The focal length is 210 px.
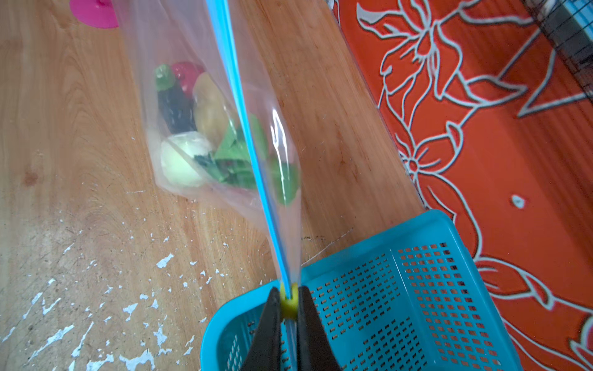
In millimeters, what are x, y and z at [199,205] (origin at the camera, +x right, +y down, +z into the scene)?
(-129, 36, 298)

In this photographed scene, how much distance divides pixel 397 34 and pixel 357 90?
12.8 cm

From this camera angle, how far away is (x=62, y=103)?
0.279m

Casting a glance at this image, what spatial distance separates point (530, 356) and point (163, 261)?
0.622 meters

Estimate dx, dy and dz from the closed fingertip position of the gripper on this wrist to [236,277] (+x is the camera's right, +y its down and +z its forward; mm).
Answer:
(-71, 76, 190)

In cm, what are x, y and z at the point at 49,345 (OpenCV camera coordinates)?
(-24.1, 15.7, 20.9)

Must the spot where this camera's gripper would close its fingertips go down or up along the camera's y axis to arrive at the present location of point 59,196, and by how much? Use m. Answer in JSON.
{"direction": "up", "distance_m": 0.030}

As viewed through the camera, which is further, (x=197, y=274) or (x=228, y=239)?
(x=228, y=239)

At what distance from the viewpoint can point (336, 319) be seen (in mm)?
311

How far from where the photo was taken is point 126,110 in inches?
12.02

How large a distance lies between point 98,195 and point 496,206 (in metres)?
0.614

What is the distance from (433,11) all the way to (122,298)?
2.107 ft

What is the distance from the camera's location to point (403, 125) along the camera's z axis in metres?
0.482

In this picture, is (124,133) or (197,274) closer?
(197,274)

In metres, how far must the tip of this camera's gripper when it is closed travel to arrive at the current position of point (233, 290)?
0.217

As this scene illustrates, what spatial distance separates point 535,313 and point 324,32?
0.665 meters

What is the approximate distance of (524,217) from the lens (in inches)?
13.23

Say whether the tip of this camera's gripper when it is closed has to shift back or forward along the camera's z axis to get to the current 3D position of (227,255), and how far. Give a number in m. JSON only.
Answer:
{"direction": "forward", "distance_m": 0.195}

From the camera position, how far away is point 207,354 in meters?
0.165

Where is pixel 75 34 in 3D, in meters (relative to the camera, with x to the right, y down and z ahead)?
(-0.324, -0.205, 0.314)

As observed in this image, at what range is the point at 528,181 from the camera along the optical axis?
32.4cm

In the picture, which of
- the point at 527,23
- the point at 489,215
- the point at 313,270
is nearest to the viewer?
the point at 313,270

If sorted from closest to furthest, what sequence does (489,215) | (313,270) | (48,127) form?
1. (313,270)
2. (48,127)
3. (489,215)

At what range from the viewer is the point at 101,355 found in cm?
21.9

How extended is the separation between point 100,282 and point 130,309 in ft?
0.146

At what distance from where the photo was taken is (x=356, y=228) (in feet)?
1.228
